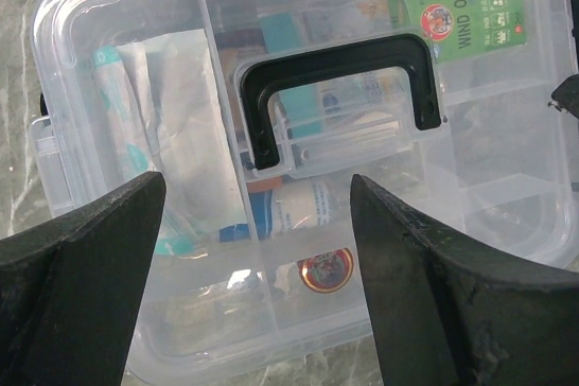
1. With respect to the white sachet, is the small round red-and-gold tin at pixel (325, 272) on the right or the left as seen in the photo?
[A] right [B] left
A
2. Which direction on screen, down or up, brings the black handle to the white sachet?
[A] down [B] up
A
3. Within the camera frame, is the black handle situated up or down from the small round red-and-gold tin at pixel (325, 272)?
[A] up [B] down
A
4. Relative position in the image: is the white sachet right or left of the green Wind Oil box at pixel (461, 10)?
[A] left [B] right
A
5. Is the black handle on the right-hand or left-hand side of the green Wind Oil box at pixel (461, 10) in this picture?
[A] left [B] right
A
